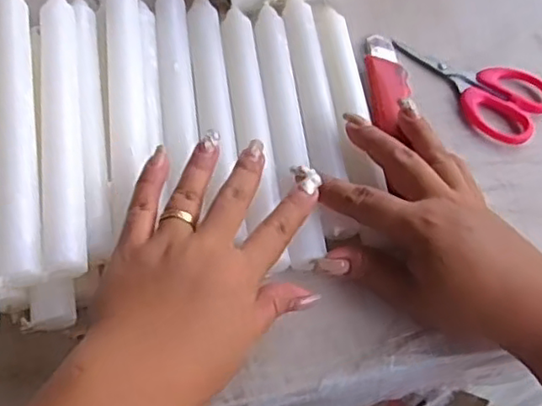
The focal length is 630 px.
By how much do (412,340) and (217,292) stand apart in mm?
132

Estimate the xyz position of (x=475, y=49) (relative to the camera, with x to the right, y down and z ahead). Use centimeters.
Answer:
(14.7, -11.2, 47.5)

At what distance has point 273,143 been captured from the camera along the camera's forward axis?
40.3cm

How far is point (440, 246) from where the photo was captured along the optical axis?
333 millimetres

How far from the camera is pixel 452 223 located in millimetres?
338

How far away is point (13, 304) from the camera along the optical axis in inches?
12.75

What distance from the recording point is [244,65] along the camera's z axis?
1.418 ft

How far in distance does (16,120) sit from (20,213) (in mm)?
61

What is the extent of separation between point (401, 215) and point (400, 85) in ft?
0.419

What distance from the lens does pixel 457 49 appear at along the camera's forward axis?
474 millimetres

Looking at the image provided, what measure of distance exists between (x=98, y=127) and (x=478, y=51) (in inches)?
11.01

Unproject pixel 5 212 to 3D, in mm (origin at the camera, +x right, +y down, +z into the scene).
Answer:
(-137, 5, 315)

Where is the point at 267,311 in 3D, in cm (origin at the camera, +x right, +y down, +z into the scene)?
(-0.3, 5.7, 32.9)

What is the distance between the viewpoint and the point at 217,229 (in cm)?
31.1

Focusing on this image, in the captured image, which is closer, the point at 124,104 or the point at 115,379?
the point at 115,379

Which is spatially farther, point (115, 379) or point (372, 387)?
point (372, 387)

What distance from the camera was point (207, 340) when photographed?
28.3cm

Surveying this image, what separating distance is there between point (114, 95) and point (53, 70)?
0.039 meters

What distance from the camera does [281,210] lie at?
339 millimetres

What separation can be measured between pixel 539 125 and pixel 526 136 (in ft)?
0.048
